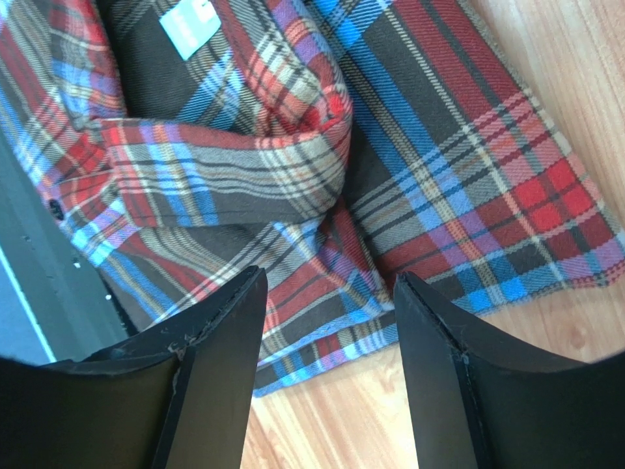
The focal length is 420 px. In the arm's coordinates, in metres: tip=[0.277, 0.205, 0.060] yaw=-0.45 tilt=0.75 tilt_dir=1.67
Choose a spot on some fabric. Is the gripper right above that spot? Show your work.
Fabric: pixel (466, 195)
Going straight down, the gripper lands at: (345, 267)
Gap right in the picture ≈ 0.043 m
Gap up in the picture ≈ 0.031 m
Picture right, in the arm's axes = (cos(yaw), sin(yaw)) = (cos(-0.45), sin(-0.45)) = (0.900, -0.435)
Picture up, in the arm's axes = (-sin(yaw), cos(yaw)) = (0.435, 0.900)
Move = gap right × picture right + gap up × picture up = 0.043 × (0.900, -0.435) + 0.031 × (0.435, 0.900) = (0.052, 0.009) m
Goal = tip + move = (0.277, 0.205) + (0.052, 0.009) = (0.329, 0.214) m
Distance to move = √(0.052² + 0.009²) = 0.053 m
Lined up (within 0.02 m)? 0.053 ≥ 0.02, so no
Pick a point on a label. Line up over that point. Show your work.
Label: pixel (189, 24)
Going straight down, the gripper lands at: (345, 267)
Gap right in the picture ≈ -0.065 m
Gap up in the picture ≈ 0.093 m
Picture right, in the arm's axes = (cos(yaw), sin(yaw)) = (cos(-0.45), sin(-0.45)) = (0.900, -0.435)
Picture up, in the arm's axes = (-sin(yaw), cos(yaw)) = (0.435, 0.900)
Move = gap right × picture right + gap up × picture up = -0.065 × (0.900, -0.435) + 0.093 × (0.435, 0.900) = (-0.018, 0.112) m
Goal = tip + move = (0.277, 0.205) + (-0.018, 0.112) = (0.259, 0.317) m
Distance to move = √((-0.018)² + 0.112²) = 0.113 m
Already lined up (within 0.02 m)? 0.113 ≥ 0.02, so no
